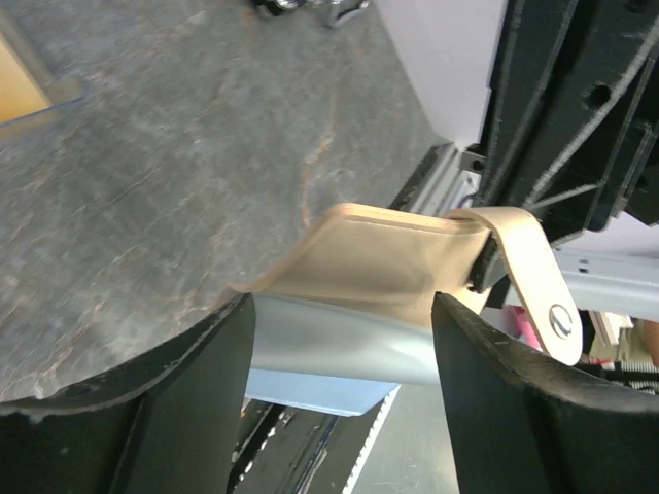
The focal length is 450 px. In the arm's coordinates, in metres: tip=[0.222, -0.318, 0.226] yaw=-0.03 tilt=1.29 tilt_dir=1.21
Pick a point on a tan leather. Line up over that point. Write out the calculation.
Tan leather: at (370, 262)
Spot straight below the gripper: (100, 335)
Gap right in the picture ≈ -0.007 m (as if seen from straight overhead; perspective puts the point's pixel right of the landing spot)
Gap up in the picture ≈ 0.010 m
Picture right, in the arm's axes = (cos(yaw), sin(yaw)) = (cos(-0.03), sin(-0.03)) = (1.000, -0.030)
Picture up, in the arm's axes = (-sin(yaw), cos(yaw)) = (0.030, 1.000)
Move = gap right · picture right + gap up · picture up = -0.007 · (1.000, -0.030) + 0.010 · (0.030, 1.000) = (-0.007, 0.010) m
Target = tip + move = (0.222, -0.318) + (-0.007, 0.010) = (0.215, -0.308) m
Distance to move = √((-0.007)² + 0.010²) = 0.012 m
Lined up to begin with (within 0.02 m)? 0.012 < 0.02, so yes
